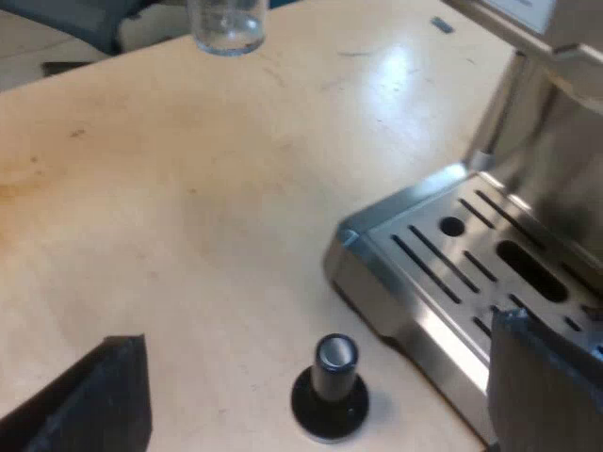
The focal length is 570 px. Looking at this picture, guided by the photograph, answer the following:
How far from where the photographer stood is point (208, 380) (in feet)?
1.25

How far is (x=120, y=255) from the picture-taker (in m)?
0.45

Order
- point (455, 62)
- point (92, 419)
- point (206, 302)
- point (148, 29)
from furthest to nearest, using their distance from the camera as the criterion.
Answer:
1. point (148, 29)
2. point (455, 62)
3. point (206, 302)
4. point (92, 419)

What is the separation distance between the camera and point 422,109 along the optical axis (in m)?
0.57

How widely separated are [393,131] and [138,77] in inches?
10.54

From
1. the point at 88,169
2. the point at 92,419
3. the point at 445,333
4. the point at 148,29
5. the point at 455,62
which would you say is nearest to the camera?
the point at 92,419

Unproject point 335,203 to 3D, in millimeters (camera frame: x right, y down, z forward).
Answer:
(22, -28, 487)

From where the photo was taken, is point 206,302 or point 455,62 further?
point 455,62

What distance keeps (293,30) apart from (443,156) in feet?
0.83

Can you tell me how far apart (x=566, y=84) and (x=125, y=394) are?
212 millimetres

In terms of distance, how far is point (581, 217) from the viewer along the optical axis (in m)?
0.38

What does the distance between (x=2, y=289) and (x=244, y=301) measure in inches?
6.95

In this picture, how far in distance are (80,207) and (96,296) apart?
0.09 meters

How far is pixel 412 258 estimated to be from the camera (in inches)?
14.99

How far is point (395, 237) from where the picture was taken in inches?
15.44

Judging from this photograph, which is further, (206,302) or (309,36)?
(309,36)

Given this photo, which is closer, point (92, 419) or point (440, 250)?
point (92, 419)

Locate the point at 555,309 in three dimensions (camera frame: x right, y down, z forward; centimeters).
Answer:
(15.2, 4.5, 35.9)

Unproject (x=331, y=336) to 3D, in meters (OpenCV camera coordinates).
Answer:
(0.012, 0.057, 0.326)

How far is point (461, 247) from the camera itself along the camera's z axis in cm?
38.9

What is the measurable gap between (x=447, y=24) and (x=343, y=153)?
0.26m

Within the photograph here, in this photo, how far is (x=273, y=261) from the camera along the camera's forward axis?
0.45 meters

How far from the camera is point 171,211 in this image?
1.565 feet
